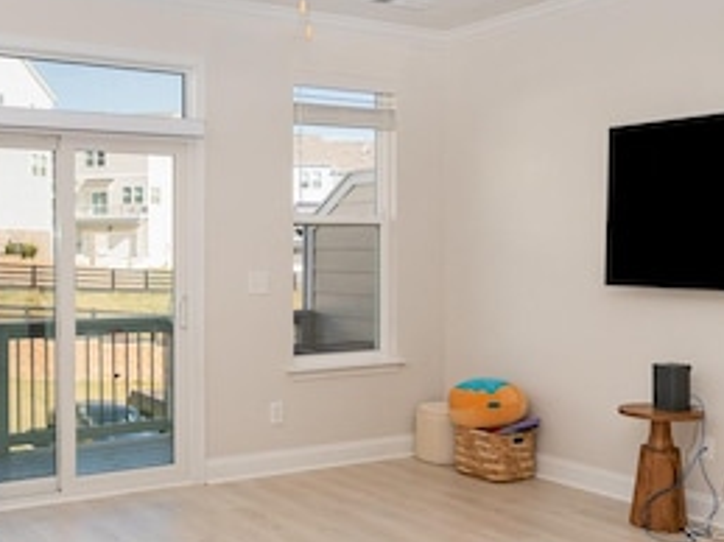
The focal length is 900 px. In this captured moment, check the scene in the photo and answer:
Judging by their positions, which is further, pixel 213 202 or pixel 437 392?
pixel 437 392

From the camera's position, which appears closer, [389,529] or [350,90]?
[389,529]

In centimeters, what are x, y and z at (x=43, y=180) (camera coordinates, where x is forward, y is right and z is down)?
(459, -171, -49)

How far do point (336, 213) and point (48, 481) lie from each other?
246 centimetres

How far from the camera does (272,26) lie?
540cm

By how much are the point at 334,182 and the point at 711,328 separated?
227 centimetres

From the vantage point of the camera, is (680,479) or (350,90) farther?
(350,90)

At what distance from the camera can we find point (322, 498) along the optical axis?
4952 millimetres

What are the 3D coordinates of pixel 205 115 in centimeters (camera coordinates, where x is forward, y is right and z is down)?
(509, -91, -90)

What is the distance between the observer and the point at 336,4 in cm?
534

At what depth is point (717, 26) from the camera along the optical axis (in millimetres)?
4836

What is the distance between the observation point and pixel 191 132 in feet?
16.4

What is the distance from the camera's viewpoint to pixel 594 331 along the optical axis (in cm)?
542

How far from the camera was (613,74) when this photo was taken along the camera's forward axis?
5284 mm

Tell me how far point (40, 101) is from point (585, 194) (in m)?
3.09

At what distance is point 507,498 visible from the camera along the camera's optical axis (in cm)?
514

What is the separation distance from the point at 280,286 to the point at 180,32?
162 centimetres

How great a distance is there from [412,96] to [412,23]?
1.54 feet

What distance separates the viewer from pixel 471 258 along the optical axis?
610 centimetres

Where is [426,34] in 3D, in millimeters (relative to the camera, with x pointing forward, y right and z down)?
(6089, 381, -1550)

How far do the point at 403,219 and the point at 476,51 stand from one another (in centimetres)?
117
